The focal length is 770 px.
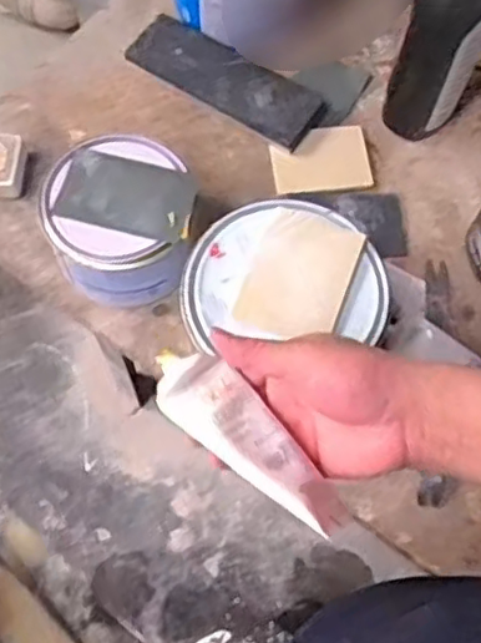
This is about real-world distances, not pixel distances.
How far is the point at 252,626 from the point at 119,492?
0.334m

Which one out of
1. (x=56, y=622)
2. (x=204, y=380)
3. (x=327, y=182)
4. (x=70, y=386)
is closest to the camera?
(x=56, y=622)

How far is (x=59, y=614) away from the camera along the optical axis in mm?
407

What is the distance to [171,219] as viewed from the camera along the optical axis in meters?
0.666

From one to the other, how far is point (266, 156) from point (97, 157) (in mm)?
195

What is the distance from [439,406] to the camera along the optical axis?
0.417m

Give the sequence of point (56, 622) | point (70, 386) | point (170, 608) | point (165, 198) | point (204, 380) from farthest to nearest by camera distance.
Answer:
point (70, 386)
point (170, 608)
point (165, 198)
point (204, 380)
point (56, 622)

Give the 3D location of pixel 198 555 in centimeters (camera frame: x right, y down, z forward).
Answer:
(-7.2, 41.0, 139.1)

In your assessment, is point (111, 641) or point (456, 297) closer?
point (111, 641)

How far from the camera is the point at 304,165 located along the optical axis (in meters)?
0.797

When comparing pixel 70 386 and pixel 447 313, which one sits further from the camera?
pixel 70 386

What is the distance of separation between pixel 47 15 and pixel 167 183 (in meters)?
1.352

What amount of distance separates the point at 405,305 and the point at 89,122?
1.310 ft

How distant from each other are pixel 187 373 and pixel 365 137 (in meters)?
0.472

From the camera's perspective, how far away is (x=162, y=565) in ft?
4.545

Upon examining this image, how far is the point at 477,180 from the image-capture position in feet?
2.664

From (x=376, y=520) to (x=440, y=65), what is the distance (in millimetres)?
431

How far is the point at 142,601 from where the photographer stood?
137.2cm

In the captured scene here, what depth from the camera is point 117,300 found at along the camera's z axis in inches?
28.85

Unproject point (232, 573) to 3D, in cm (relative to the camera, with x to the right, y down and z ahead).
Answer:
(-1.2, 44.0, 137.9)

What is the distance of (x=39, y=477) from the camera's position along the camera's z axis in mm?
1442

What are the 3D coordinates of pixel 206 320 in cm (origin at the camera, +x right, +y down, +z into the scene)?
(-2.5, -0.1, 57.6)

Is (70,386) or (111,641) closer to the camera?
(111,641)
